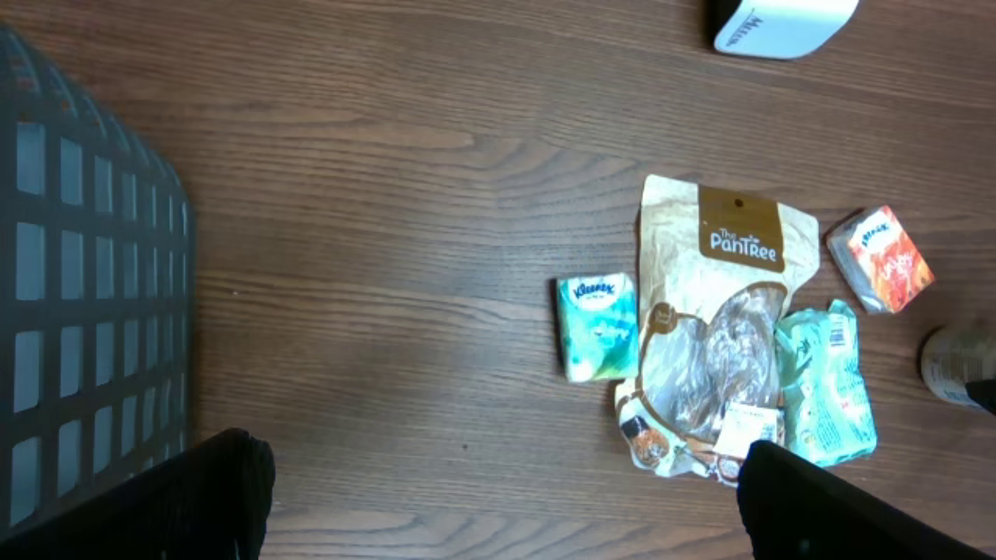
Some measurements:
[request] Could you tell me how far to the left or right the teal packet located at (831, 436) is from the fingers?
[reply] 255 millimetres to the right.
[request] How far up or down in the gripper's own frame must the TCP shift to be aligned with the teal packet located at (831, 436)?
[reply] 205 millimetres down.
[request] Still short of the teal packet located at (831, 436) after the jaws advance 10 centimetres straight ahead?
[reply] Yes.
